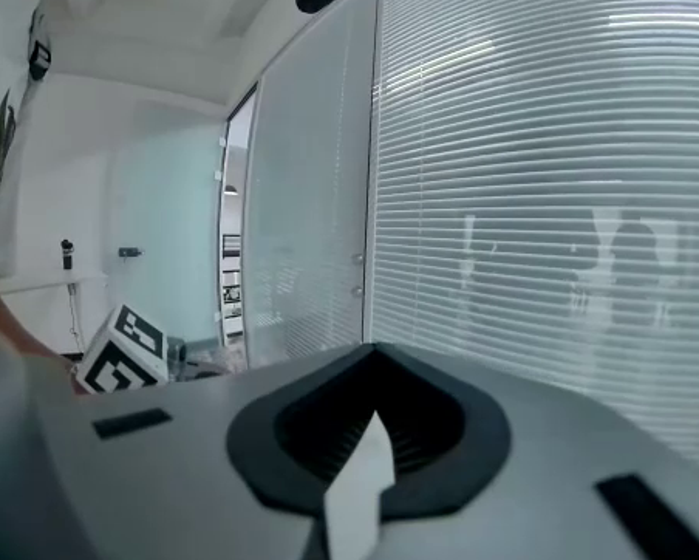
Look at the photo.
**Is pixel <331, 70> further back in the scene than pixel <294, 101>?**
No

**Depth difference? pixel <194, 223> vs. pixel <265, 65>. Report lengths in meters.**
0.883 metres

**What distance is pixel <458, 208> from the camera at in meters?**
0.452 metres

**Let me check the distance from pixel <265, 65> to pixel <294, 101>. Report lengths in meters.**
0.691 metres

